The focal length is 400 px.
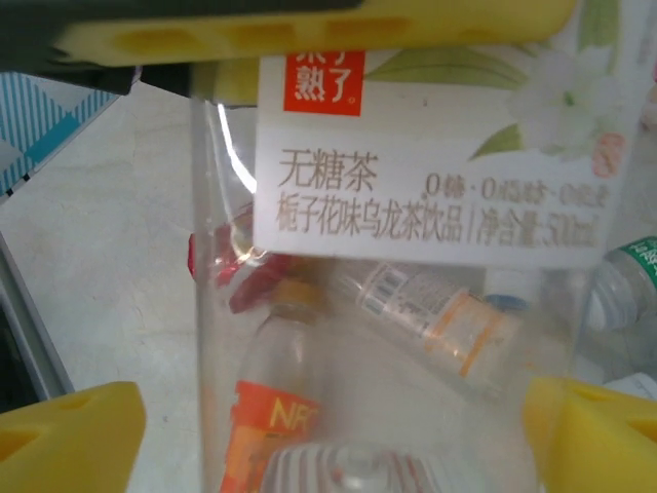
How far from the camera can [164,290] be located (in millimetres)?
365

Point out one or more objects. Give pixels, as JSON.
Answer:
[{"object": "white-labelled bottle", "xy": [431, 154]}]

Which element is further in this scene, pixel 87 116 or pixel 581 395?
pixel 87 116

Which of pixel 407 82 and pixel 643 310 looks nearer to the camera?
pixel 407 82

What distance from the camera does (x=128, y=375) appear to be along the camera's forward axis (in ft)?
1.104

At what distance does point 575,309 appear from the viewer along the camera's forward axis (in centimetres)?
24.2

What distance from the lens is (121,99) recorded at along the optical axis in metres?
0.537

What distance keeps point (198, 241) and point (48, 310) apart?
17.6 centimetres

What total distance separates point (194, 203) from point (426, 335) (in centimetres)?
27.3

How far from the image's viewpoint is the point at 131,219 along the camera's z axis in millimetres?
423

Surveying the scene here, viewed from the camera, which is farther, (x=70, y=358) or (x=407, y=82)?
(x=70, y=358)

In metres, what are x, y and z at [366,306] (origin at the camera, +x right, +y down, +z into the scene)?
(0.026, 0.035, 0.244)

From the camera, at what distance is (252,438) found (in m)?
0.222

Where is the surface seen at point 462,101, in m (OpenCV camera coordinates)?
(0.022, -0.023, 0.063)

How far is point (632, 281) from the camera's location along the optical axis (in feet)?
0.683

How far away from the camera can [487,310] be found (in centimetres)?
22.0

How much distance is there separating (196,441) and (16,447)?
24.8 cm

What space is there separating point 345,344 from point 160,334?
165 mm
